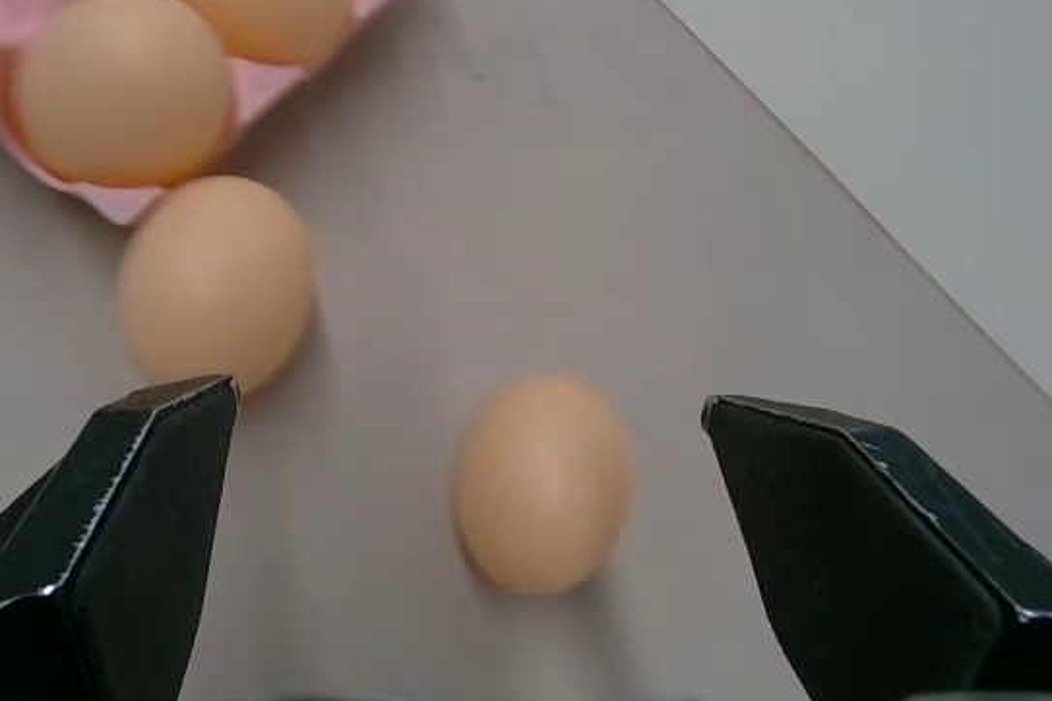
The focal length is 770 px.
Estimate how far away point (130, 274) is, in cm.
15.0
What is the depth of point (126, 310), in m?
0.150
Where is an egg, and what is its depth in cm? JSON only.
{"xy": [547, 459], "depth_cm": 15.6}
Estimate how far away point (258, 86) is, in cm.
16.9
